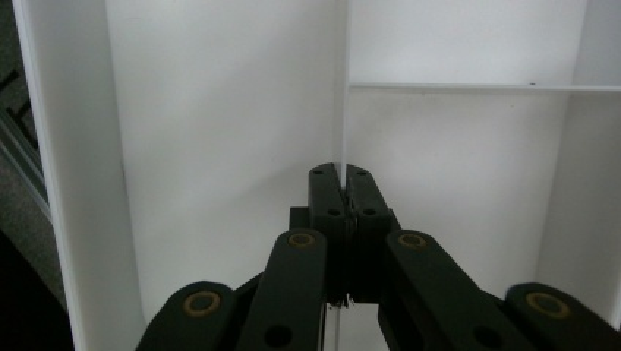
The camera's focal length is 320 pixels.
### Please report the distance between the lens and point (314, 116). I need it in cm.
17.7 centimetres

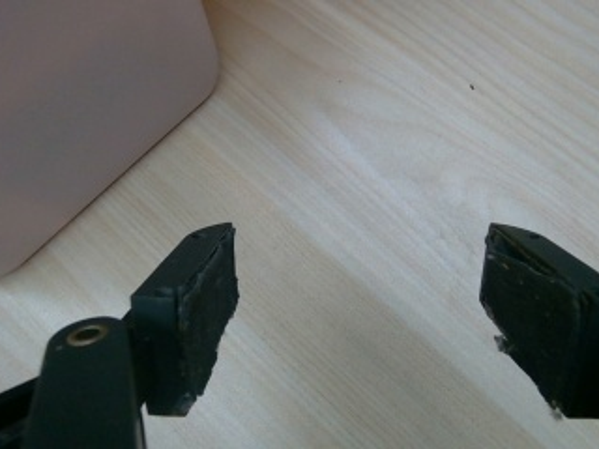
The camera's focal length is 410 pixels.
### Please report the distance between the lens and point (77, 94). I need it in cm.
13.8 centimetres

